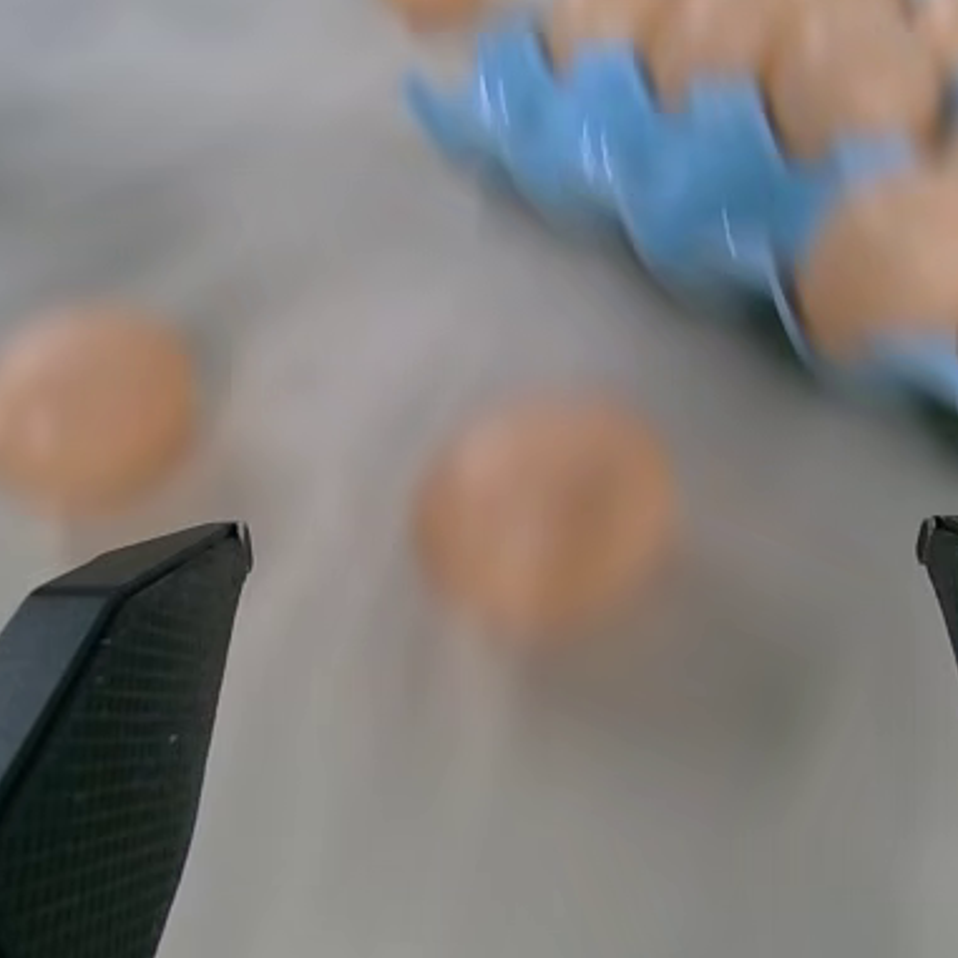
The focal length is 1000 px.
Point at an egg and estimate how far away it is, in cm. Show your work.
Pixel: (544, 511)
Opposite edges: (427, 577), (668, 457)
Size in the image = √((668 − 427)² + (577 − 457)²) = 269 px
Physical size ≈ 4.9 cm
Depth = focal length × physical size / size in the image = 1000 × 4.9 / 269 = 18.2 cm
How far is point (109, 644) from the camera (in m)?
0.070
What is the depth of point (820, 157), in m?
0.235
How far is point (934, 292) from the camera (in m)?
0.190
